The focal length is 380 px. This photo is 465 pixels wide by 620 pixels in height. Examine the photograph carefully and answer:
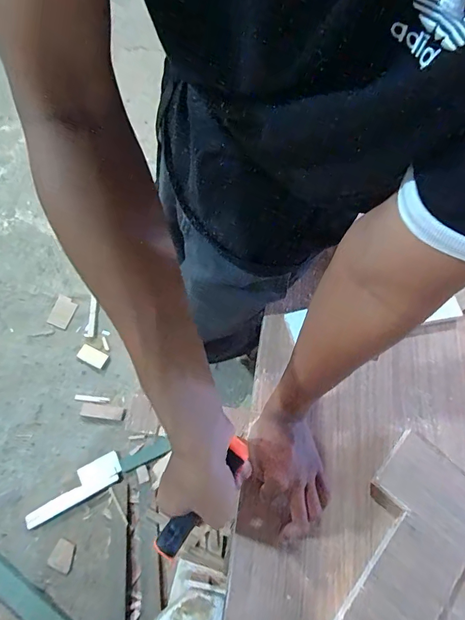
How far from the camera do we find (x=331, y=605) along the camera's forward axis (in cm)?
44.2

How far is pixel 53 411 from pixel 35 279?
468 millimetres

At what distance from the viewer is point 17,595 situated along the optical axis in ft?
3.27

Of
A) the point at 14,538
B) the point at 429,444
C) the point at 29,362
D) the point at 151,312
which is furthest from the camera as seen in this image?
the point at 29,362

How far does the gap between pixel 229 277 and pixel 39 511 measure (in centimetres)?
97.3

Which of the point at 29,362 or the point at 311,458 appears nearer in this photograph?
the point at 311,458

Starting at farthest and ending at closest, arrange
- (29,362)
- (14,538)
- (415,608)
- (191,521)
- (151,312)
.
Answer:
1. (29,362)
2. (14,538)
3. (415,608)
4. (191,521)
5. (151,312)

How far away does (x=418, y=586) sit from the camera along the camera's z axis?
1.464 ft

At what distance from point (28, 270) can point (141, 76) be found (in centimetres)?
124.2

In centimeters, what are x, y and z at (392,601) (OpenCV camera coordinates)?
(17.5, 31.8, 43.6)

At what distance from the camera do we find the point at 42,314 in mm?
1299

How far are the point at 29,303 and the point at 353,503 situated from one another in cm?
120.7

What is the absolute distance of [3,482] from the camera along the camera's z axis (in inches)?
43.17

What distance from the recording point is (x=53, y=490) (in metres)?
1.09

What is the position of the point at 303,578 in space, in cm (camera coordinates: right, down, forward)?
(8.0, 30.4, 44.9)

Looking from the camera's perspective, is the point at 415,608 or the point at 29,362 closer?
the point at 415,608

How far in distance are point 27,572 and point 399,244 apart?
125.3 centimetres

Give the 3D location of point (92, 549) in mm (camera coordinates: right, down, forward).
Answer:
(-382, 651, 1060)

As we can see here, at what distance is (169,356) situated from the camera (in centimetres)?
28.5

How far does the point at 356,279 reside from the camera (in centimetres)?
27.5

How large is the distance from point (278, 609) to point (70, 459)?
879 millimetres

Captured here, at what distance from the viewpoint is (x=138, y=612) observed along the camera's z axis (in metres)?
1.01

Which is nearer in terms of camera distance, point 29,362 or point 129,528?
point 129,528
